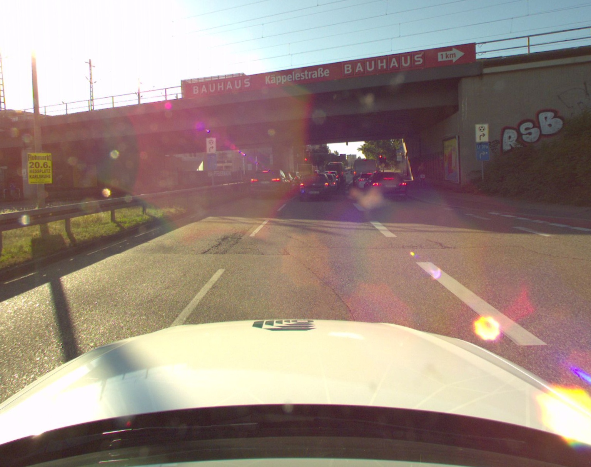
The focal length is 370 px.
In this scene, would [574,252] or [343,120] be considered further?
[343,120]

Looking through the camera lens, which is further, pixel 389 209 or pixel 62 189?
pixel 62 189

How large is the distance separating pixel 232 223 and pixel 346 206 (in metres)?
6.24

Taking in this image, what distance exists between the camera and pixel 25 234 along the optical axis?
8.63 meters

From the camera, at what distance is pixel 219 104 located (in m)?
23.8

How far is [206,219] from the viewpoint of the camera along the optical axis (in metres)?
12.1

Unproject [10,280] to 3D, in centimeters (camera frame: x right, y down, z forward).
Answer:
(-416, 67, 540)

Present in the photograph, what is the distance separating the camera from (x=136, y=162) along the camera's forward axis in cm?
4756

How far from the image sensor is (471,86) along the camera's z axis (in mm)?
19355

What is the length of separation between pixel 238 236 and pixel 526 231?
6.70m

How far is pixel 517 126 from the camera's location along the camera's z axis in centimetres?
1907

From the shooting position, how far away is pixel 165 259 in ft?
21.8

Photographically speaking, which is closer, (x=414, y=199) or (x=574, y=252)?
(x=574, y=252)

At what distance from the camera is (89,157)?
129 feet

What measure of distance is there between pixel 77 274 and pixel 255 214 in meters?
8.09

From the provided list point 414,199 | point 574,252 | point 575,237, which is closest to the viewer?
point 574,252

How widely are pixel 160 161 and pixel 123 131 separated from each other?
25062mm

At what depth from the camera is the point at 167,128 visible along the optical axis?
27.7m

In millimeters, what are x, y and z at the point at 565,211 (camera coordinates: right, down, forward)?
(8292, -725, 11976)

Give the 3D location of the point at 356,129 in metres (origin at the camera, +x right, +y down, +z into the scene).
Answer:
(5.56, -9.49, 33.83)

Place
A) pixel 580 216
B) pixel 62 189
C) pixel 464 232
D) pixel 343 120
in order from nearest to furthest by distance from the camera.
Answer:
pixel 464 232, pixel 580 216, pixel 343 120, pixel 62 189

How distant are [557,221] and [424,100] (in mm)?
13782

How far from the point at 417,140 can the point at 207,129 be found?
68.7 feet
